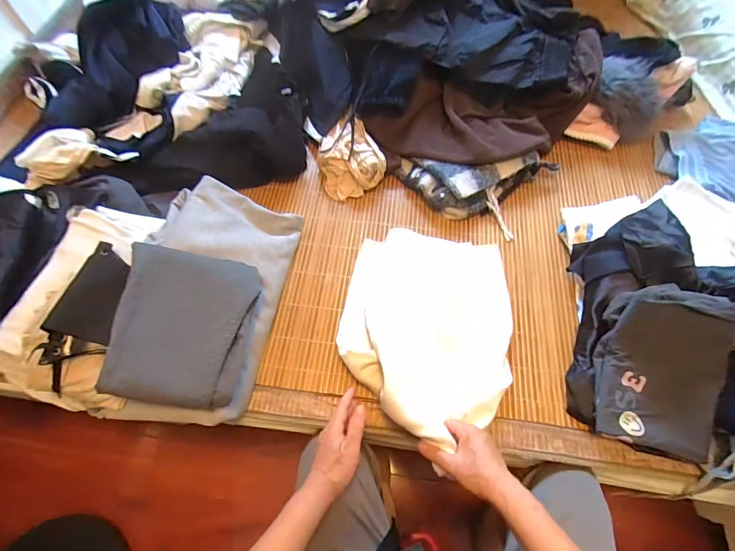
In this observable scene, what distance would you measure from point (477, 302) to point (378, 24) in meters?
0.628

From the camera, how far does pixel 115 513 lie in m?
0.940

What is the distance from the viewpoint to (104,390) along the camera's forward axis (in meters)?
0.473

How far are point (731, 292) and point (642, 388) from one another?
20.3 centimetres

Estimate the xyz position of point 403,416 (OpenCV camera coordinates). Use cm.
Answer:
(5.0, 19.5, 51.1)

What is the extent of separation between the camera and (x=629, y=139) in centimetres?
84.8

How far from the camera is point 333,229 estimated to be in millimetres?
766

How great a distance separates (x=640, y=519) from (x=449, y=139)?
1091 millimetres

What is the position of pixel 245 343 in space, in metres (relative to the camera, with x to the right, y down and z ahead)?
(-0.186, 0.104, 0.564)

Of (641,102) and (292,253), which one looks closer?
(292,253)

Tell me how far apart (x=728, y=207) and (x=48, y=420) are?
1.686m

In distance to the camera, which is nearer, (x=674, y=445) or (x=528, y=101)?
(x=674, y=445)

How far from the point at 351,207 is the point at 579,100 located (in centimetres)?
55.1

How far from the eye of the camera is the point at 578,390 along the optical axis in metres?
0.605

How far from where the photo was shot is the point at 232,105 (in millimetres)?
792

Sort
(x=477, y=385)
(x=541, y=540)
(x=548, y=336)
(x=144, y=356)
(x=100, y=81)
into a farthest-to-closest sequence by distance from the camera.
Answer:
(x=100, y=81)
(x=548, y=336)
(x=477, y=385)
(x=144, y=356)
(x=541, y=540)

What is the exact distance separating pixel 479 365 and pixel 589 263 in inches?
11.08

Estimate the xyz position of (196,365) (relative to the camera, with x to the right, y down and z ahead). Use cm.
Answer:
(-23.9, 12.6, 51.7)

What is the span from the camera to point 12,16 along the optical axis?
841 mm

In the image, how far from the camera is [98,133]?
0.794m

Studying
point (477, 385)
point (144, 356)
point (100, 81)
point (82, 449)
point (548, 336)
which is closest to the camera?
point (144, 356)

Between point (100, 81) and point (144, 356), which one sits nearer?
point (144, 356)

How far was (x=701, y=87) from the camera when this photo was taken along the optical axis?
0.964 meters
